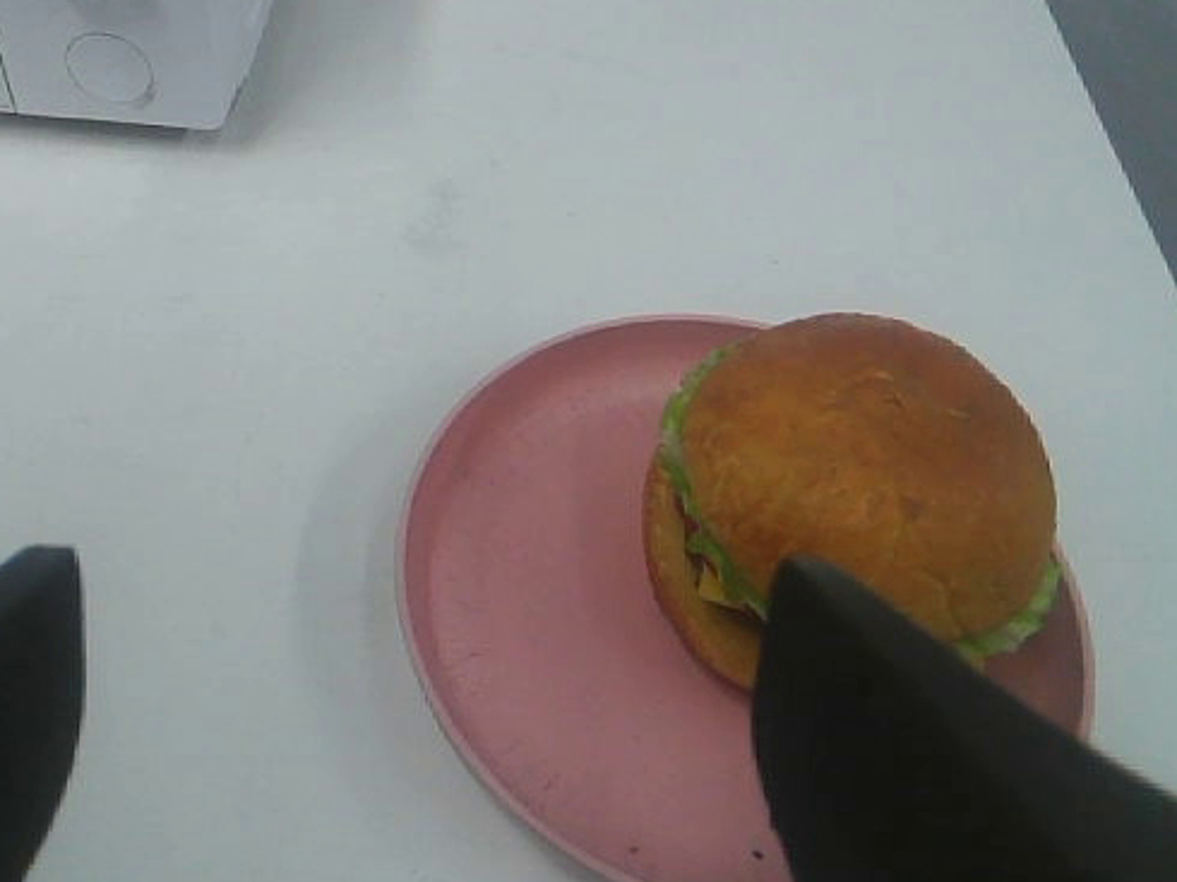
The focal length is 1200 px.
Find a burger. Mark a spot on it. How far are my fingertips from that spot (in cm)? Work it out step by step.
Where the fingertips would meet: at (436, 637), depth ≈ 12.0 cm
Burger: at (846, 441), depth ≈ 31.4 cm
Ahead = object depth − fingertip depth = 31.4 − 12.0 = 19.4 cm
Right of the fingertips ≈ 10.7 cm
Down from the fingertips ≈ -0.1 cm
Total distance = √(ahead² + right² + down²) = √(19.4² + 10.7² + (-0.1)²) = 22.2 cm
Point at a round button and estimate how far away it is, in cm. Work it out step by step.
Pixel: (109, 68)
Edges: (68, 69), (150, 69)
Span in pixels = 150 − 68 = 82 px
Actual span ≈ 3.5 cm
Distance = focal length × actual span / span in pixels = 1200 × 3.5 / 82 = 51.2 cm
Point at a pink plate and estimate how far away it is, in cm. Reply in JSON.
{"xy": [568, 695], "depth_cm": 37.1}
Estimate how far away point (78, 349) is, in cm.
45.9
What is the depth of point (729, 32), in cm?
60.2
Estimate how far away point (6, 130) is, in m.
0.54
